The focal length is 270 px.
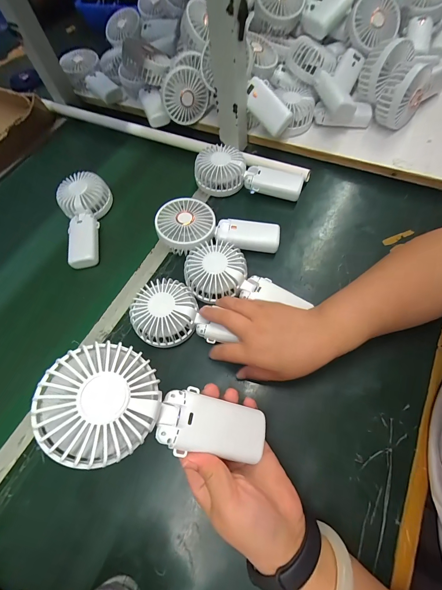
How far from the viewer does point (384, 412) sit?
0.32 metres

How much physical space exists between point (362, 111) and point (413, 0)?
27.3 cm

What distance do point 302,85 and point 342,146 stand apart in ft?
0.45

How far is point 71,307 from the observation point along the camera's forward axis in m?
0.54

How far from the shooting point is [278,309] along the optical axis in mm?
316

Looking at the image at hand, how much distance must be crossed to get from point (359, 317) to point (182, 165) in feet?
1.45

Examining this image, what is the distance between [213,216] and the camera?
1.344ft

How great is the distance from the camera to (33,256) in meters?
0.50

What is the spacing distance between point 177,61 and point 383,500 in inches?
27.73

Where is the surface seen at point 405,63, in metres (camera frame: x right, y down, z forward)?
(0.299, -0.374, 0.444)

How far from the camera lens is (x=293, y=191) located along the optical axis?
1.472 ft

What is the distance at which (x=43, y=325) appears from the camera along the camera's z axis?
0.51m

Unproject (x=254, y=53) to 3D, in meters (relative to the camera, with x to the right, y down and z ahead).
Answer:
(0.057, -0.406, 0.462)

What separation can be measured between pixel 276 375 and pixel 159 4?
0.82 meters

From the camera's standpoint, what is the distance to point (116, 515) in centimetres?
30.7

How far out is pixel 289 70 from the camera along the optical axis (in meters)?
0.49

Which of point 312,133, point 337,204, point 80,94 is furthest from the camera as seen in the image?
point 80,94

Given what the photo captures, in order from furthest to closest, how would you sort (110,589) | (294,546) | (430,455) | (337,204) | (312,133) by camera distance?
(312,133), (337,204), (430,455), (110,589), (294,546)

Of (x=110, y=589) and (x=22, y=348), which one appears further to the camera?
(x=22, y=348)

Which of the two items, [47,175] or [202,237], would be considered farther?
[47,175]

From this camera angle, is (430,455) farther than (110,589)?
Yes

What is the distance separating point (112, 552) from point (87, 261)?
36.8cm

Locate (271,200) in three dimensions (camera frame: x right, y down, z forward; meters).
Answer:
(0.086, -0.161, 0.471)
